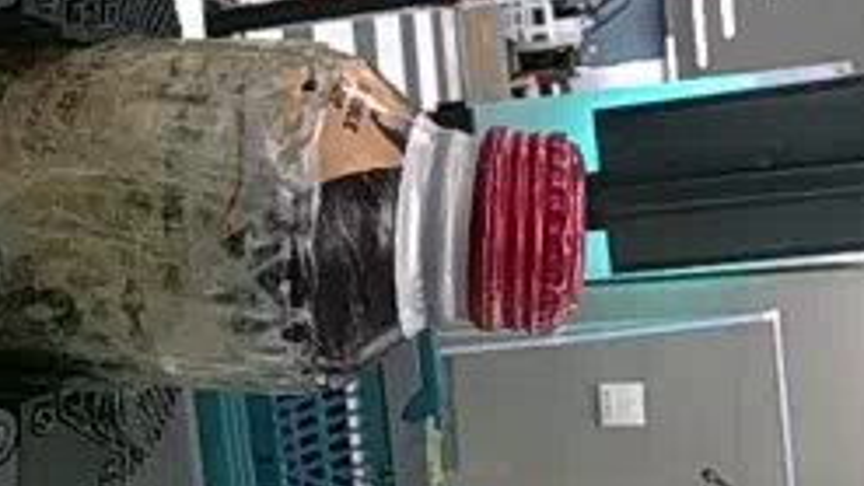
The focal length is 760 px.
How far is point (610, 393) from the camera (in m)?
2.228
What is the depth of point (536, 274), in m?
0.134
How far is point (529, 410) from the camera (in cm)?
228.8
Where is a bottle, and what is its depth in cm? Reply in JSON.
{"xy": [138, 211], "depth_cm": 12.5}
